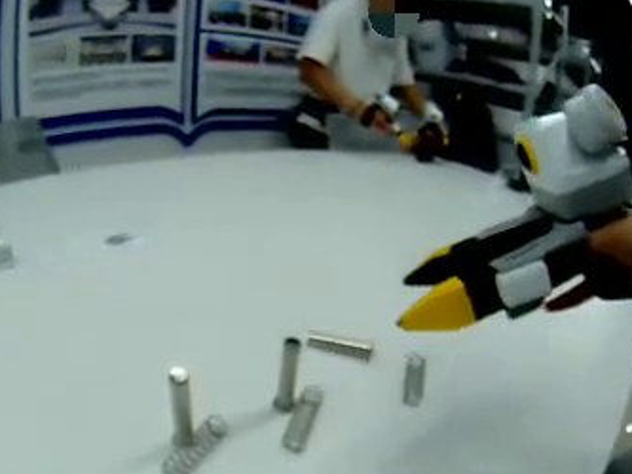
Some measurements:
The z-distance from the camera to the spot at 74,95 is 1.794 meters.
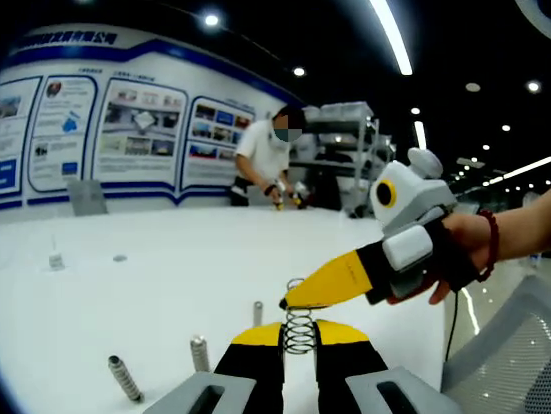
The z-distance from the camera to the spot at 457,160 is 4.148 meters.
